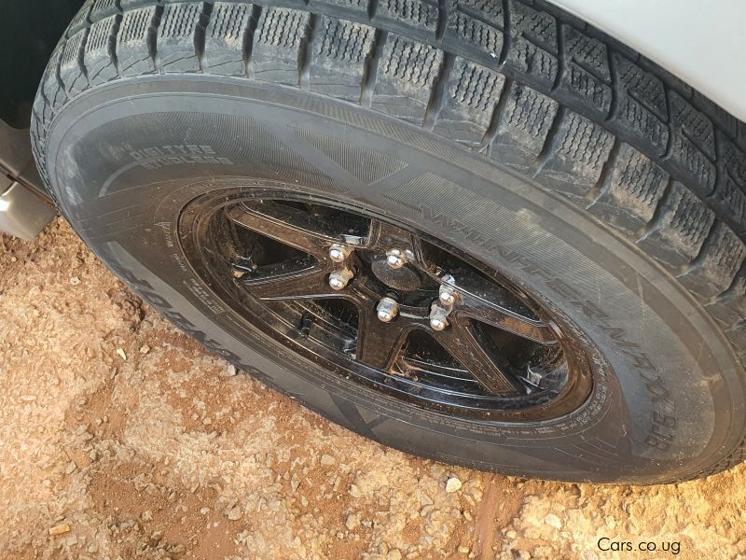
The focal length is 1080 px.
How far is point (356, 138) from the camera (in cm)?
94.7
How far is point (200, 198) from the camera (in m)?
1.103
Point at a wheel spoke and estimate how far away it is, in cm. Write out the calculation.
Location: (286, 226)
Edge pixels: (231, 208), (338, 242)
Span in the image = √((338 - 231)² + (242 - 208)²) = 112 px
Real span ≈ 11.8 cm
Distance from the camera = focal length × real span / span in the image = 1080 × 11.8 / 112 = 113.8 cm
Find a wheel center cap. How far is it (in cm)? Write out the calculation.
Location: (395, 274)
Edge pixels: (370, 264), (420, 286)
Span in the image = √((420 - 370)² + (286 - 264)²) = 55 px
Real span ≈ 5.6 cm
Distance from the camera = focal length × real span / span in the image = 1080 × 5.6 / 55 = 110.0 cm
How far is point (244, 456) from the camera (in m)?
1.406
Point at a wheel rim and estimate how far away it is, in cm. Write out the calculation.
Location: (385, 304)
Edge pixels: (181, 215), (589, 391)
Span in the image = √((589 - 181)² + (391 - 215)²) = 444 px
Real span ≈ 49.3 cm
Distance from the camera = focal length × real span / span in the image = 1080 × 49.3 / 444 = 119.9 cm
